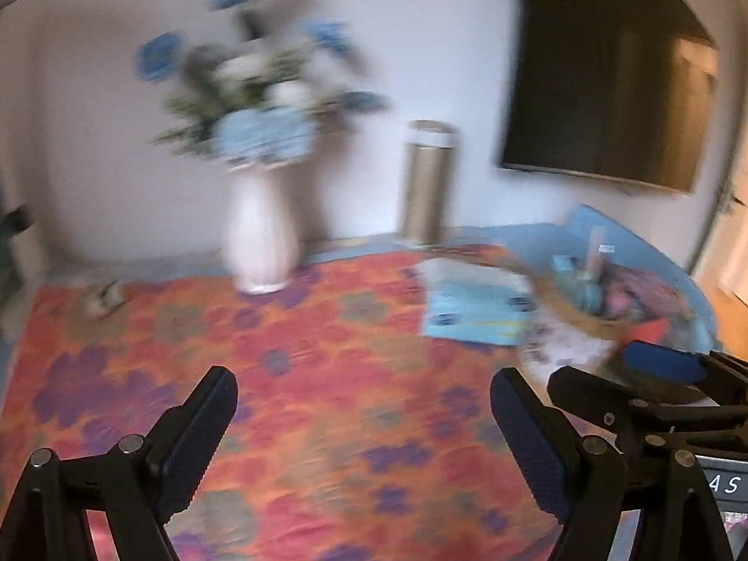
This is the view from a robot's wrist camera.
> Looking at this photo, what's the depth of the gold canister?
51.8 centimetres
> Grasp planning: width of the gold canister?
7.0 centimetres
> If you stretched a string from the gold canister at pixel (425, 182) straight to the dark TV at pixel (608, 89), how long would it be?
39.8 centimetres
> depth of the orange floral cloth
30.5 centimetres
